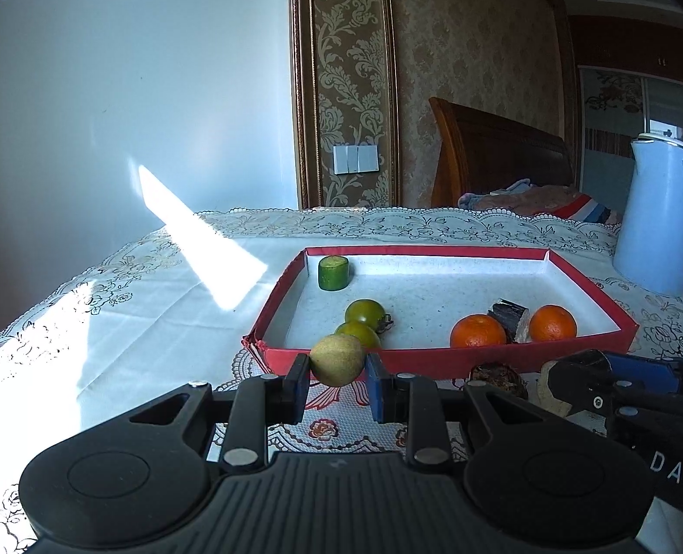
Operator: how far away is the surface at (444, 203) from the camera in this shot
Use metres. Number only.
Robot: 1.266
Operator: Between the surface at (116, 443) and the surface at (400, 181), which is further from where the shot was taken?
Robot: surface at (400, 181)
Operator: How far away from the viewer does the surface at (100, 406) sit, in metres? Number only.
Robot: 0.179
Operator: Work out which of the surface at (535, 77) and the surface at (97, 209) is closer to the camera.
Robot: surface at (97, 209)
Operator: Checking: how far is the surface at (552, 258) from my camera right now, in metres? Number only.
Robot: 0.343
